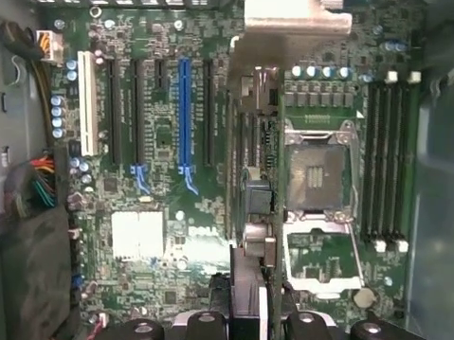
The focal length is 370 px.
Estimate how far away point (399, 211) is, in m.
0.338
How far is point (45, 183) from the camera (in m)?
0.297
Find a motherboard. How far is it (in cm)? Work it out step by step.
Position in the image: (165, 144)
Opposite edges: (70, 164), (413, 151)
Size in pixels = √((413 - 70)² + (164 - 151)²) = 343 px
True size ≈ 30.3 cm
Depth = focal length × true size / size in pixels = 370 × 30.3 / 343 = 32.7 cm
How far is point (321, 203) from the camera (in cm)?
33.5
